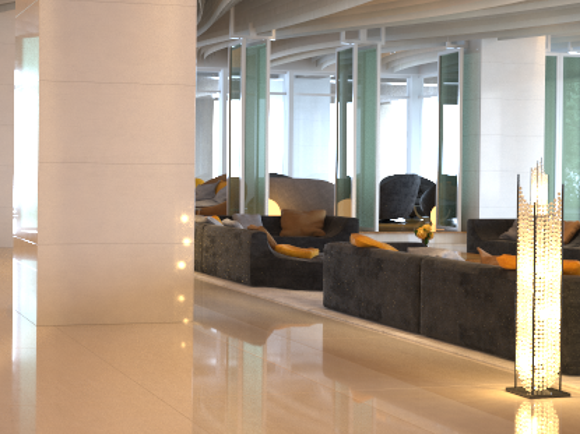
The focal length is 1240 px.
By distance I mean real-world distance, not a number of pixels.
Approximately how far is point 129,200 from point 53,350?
1827 mm

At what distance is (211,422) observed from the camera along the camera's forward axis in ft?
19.4

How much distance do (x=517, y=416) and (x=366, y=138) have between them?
50.7 feet

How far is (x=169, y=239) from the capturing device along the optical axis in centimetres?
971

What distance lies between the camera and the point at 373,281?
9.83m

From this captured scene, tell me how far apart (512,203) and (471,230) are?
4931 millimetres

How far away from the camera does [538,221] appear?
6.96 metres

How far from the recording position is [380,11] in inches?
746

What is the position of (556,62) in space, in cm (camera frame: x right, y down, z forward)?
(475, -278, 2257)

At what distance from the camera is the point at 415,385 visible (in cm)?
707

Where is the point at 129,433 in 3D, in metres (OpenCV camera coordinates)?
(-0.73, 0.98, 5.61)

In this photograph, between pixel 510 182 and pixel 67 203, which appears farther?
pixel 510 182

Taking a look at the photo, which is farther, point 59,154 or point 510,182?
point 510,182

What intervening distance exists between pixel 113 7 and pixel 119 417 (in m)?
4.41

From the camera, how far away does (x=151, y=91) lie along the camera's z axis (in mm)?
9616

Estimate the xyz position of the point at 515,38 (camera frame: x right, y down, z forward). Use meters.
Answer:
(3.79, -3.03, 21.28)

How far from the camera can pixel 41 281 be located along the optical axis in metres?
9.36

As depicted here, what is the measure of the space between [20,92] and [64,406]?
15.0 ft

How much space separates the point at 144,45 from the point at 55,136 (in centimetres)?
100

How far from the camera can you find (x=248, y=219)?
1704cm
